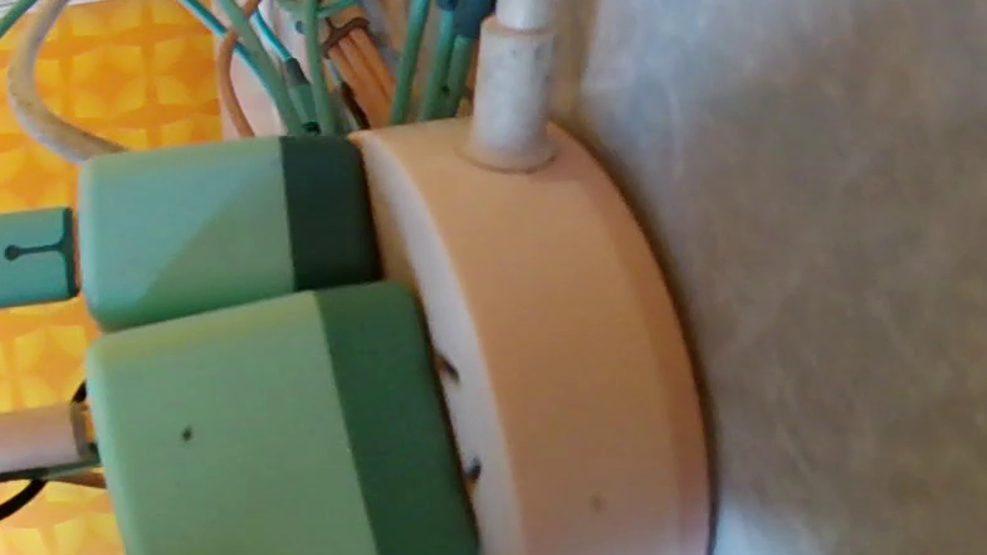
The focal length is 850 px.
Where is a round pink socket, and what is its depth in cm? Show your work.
Location: (550, 371)
Edges: (452, 418), (691, 365)
Size in pixels = √((691 − 452)² + (418 − 365)²) = 245 px
Actual size ≈ 3.1 cm
Distance = focal length × actual size ÷ size in pixels = 850 × 3.1 ÷ 245 = 10.8 cm
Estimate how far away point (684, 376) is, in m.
0.11
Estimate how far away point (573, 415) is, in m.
0.10
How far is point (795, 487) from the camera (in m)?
0.09
